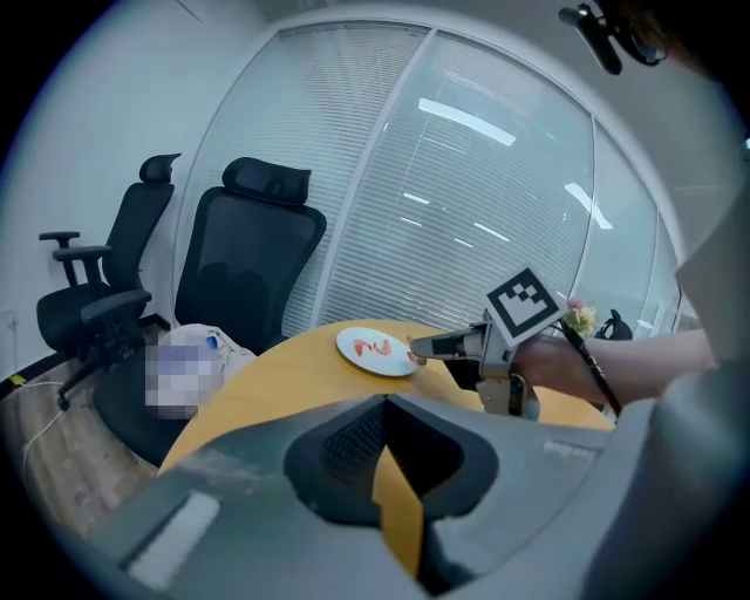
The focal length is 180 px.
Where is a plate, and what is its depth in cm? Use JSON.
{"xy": [366, 356], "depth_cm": 28.0}
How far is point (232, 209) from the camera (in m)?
0.487
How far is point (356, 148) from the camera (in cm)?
55.5
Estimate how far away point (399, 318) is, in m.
0.711
